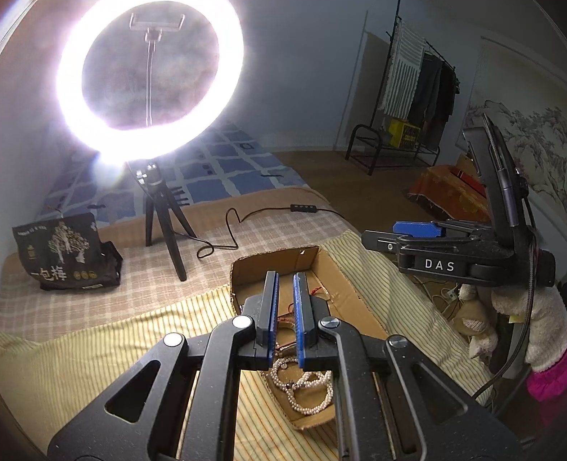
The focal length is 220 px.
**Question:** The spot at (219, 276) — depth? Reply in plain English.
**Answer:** It's about 0.38 metres away.

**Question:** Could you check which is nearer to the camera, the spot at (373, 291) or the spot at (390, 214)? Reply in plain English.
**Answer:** I'd say the spot at (373, 291).

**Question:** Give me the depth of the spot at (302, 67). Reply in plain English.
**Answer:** 1.42 metres, roughly.

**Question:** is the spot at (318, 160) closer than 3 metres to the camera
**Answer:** Yes.

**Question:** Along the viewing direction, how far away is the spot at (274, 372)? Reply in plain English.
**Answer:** Looks like 0.25 metres.

